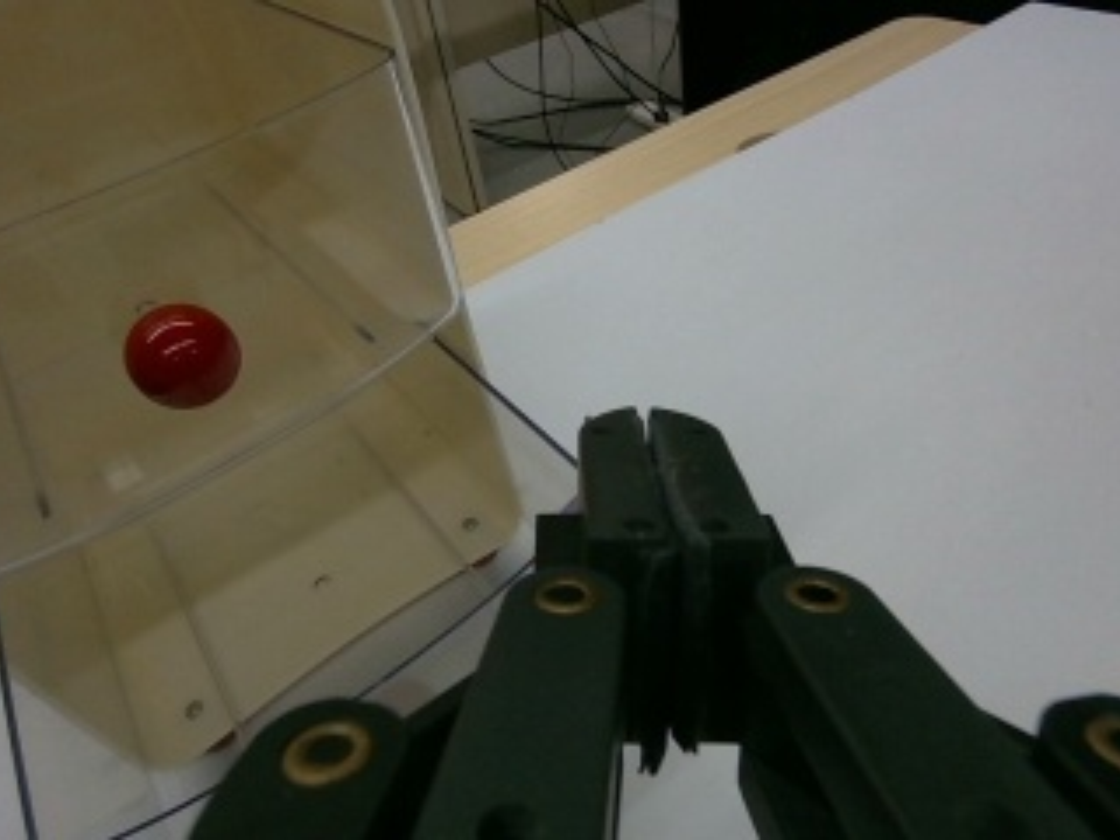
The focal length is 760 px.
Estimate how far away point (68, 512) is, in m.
0.153
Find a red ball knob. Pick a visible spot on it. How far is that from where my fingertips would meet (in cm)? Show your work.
Where the fingertips would meet: pixel (646, 470), depth ≈ 11.4 cm
Red ball knob: pixel (180, 348), depth ≈ 12.3 cm
Forward = object depth - fingertip depth = 12.3 - 11.4 = 0.9 cm
Right of the fingertips ≈ -7.5 cm
Down from the fingertips ≈ -1.9 cm
Total distance = √(forward² + right² + down²) = √(0.9² + (-7.5)² + (-1.9)²) = 7.8 cm
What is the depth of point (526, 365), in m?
0.333
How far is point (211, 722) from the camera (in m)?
0.210
